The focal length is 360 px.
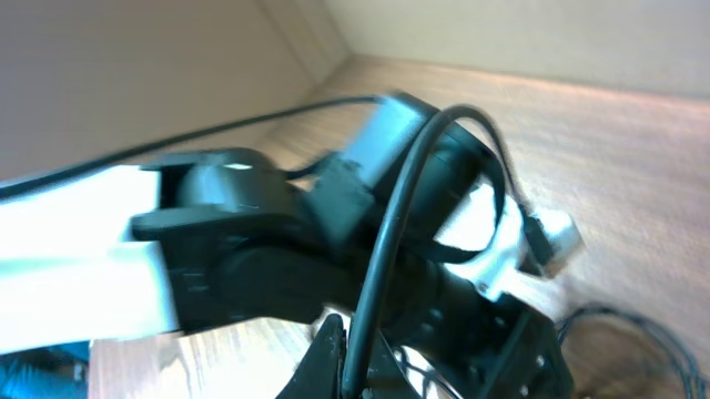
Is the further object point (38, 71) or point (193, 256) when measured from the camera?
point (38, 71)

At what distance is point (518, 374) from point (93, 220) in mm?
223

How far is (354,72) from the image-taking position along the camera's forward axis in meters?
0.759

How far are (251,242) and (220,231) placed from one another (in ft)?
0.041

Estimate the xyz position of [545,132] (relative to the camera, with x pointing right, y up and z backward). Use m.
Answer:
(0.224, 0.077, -0.414)

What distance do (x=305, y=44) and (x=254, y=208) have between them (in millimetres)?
721

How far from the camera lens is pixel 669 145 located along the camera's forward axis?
1.089 ft

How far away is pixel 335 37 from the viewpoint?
796 mm

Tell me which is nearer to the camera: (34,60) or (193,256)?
(193,256)

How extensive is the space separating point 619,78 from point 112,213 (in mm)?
479

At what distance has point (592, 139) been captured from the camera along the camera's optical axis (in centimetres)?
37.7

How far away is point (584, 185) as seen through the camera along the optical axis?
35.2 centimetres

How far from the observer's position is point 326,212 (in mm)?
177

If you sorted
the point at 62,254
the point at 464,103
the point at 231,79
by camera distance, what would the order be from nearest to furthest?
the point at 62,254 < the point at 464,103 < the point at 231,79

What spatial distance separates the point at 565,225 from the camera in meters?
0.235

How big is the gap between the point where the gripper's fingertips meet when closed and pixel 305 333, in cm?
35.1

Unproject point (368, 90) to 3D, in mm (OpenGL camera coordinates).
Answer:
(33, 206, -683)

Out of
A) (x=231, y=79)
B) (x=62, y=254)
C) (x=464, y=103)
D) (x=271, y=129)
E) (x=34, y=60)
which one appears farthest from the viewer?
(x=271, y=129)

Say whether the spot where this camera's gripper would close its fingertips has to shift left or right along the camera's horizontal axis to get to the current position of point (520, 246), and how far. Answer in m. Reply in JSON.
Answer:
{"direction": "right", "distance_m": 0.108}

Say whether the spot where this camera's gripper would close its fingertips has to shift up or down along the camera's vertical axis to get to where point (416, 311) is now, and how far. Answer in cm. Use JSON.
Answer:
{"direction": "down", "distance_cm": 2.7}

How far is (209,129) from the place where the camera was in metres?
0.409

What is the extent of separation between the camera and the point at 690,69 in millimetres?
330

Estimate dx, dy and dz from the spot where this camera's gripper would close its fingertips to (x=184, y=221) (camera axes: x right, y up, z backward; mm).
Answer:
(-60, 27, -34)

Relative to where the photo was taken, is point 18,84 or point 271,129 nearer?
point 18,84

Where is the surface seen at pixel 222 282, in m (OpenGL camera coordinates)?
(-0.050, -0.032, -0.139)

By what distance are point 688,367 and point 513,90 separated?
355 millimetres

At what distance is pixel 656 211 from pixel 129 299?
1.265 ft
